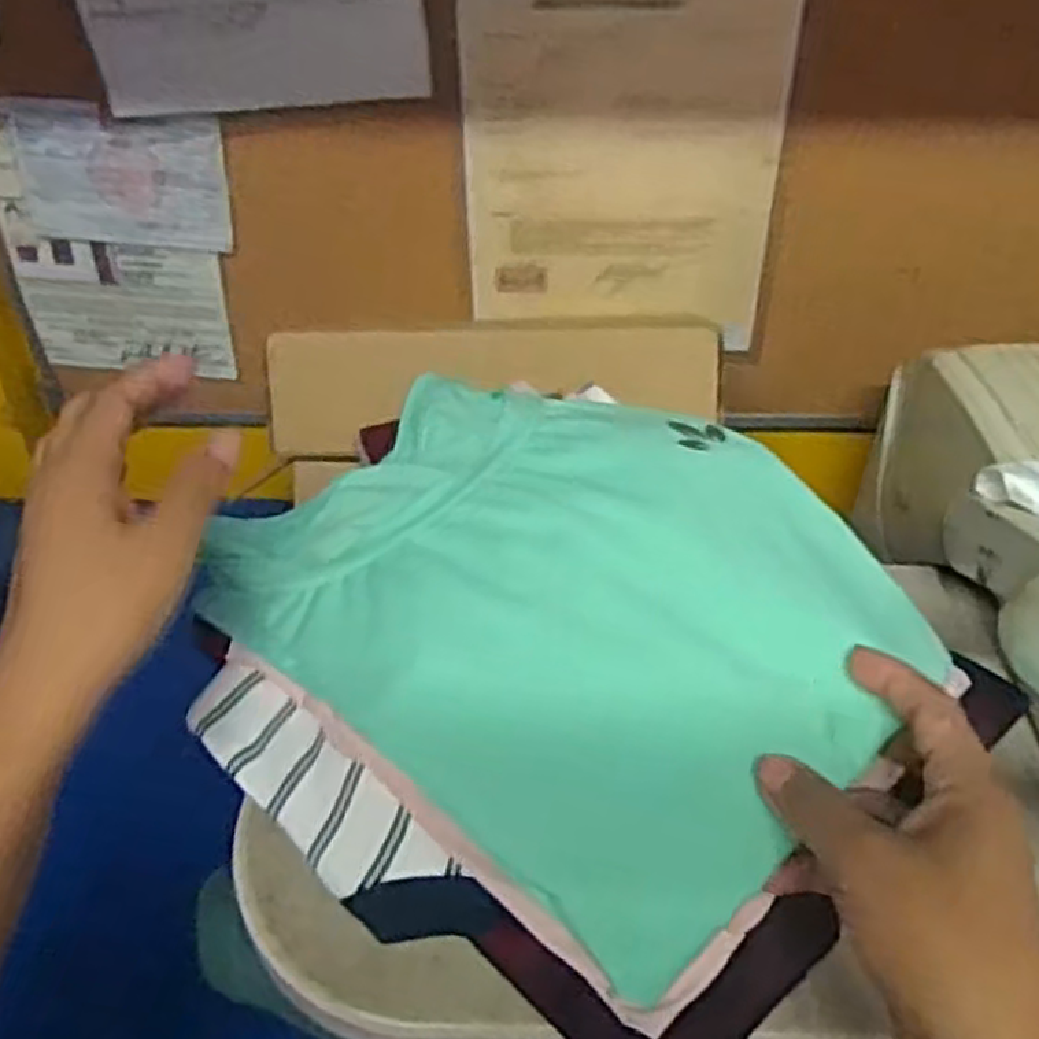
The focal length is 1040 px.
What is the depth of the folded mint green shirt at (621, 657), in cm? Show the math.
Edge pixels: (219, 518), (684, 974)
Real size ~ 26.8 cm
Size in the image = sqrt((684 - 219)**2 + (974 - 518)**2) = 651 px
Depth = focal length * real size / size in the image = 1040 * 26.8 / 651 = 42.8 cm
